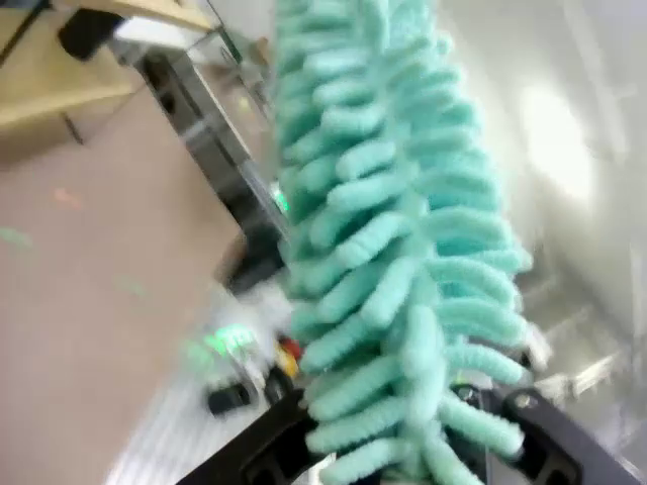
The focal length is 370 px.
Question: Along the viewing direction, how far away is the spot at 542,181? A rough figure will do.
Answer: 307 centimeters

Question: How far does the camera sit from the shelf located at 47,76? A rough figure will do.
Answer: 34 centimeters

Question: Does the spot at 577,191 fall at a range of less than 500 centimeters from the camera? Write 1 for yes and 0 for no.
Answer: 1

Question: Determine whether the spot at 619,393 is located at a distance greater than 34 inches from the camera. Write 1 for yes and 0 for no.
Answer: 1

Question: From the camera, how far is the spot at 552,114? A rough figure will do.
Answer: 243 centimeters

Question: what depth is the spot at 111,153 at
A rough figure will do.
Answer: 66 centimeters

